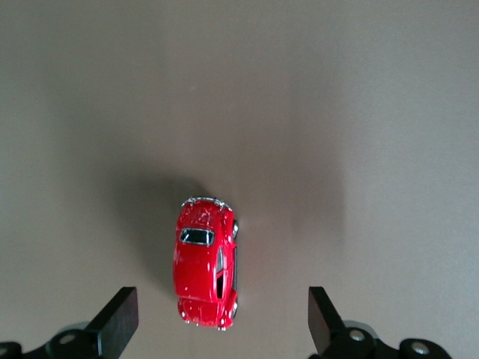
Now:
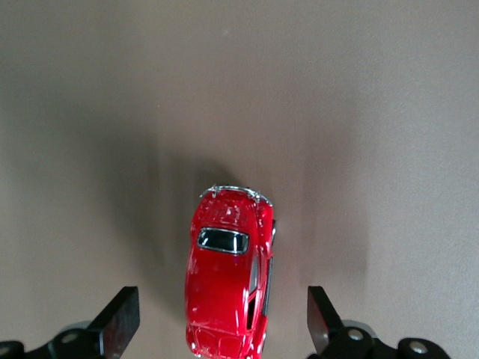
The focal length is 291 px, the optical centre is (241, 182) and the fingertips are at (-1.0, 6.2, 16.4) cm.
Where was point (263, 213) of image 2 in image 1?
[226, 216]
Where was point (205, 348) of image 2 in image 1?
[191, 317]
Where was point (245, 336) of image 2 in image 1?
[219, 305]
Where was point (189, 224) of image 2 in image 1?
[174, 225]
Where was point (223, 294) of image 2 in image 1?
[200, 275]
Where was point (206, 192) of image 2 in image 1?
[185, 202]
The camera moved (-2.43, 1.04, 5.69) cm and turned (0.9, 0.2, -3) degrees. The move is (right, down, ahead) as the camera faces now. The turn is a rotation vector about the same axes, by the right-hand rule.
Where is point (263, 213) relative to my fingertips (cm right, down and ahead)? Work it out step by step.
Match in image 1: (226, 216)
Lens distortion: small
Corrected for the turn = (226, 216) rotated by (-0.9, -0.2, 3) degrees = (223, 220)
Disparity in x = 223 − 263 = -40 px
Pixels from centre = 223 − 241 = -18 px
Depth = (focal length × move right − pixels from centre × move ahead) / disparity = (291 × (-2.43) − (-18) × 5.69) / (-40) = (-707.13 − (-102.42)) / (-40) = -604.71 / (-40) = 15.1 cm
Right of the camera = (x − centre x) × depth / focal length = (263 − 241) × 15.1 / 291 = 1.1 cm
Down from the camera = (y − centre y) × depth / focal length = (213 − 182) × 15.1 / 291 = 1.6 cm
Offset = (right, down, depth) − fingertips = (1.1, 1.6, 15.1) − (-1.0, 6.2, 16.4) = (2.1, -4.6, -1.3) cm
Between the fingers? no
